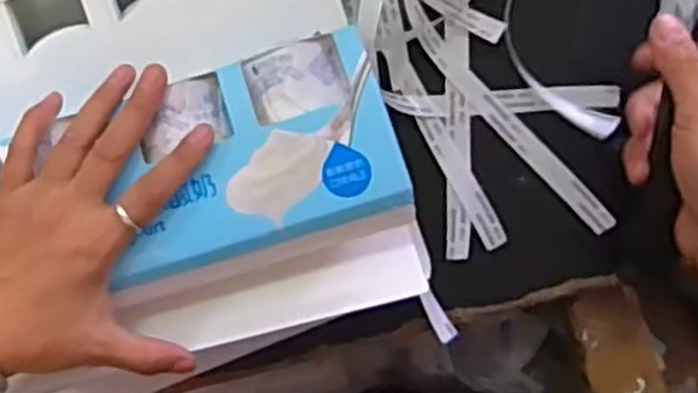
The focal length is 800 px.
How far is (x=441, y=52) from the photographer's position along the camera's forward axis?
0.516 metres

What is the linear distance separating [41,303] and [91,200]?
0.057 m

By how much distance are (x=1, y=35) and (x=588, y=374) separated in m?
0.447

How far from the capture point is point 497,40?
1.675 ft

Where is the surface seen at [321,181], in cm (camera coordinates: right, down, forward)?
(-1.6, -0.8, 41.4)

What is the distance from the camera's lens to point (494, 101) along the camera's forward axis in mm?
524

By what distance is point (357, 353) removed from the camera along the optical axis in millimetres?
600

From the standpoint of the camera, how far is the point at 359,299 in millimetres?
455

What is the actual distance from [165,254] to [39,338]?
0.077 meters

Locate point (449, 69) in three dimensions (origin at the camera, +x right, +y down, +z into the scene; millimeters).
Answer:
(60, -81, 519)

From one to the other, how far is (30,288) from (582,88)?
34.8 centimetres

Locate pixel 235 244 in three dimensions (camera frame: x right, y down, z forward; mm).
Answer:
(-61, 25, 421)

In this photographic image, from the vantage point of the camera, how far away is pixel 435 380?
0.605m

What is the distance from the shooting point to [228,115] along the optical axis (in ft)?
1.372

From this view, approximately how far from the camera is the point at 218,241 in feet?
1.377

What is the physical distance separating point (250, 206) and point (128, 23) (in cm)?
14.2

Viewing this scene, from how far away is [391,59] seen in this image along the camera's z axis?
0.511 m

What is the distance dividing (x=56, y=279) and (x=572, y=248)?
315mm
